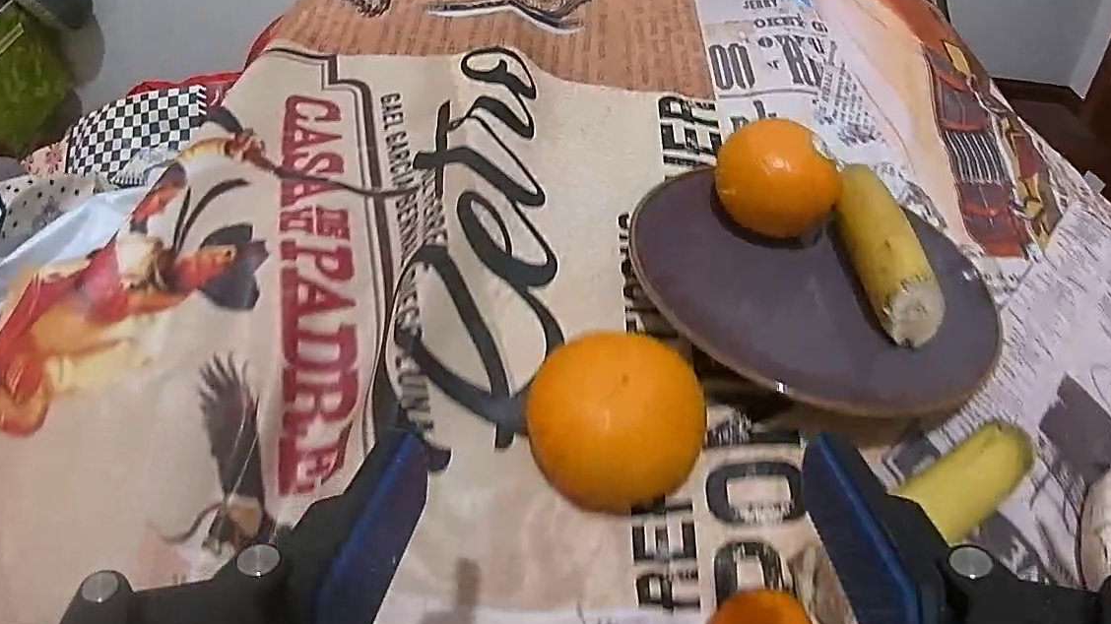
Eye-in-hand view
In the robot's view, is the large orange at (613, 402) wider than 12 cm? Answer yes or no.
no
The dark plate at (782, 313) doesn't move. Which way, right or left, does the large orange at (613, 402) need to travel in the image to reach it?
right
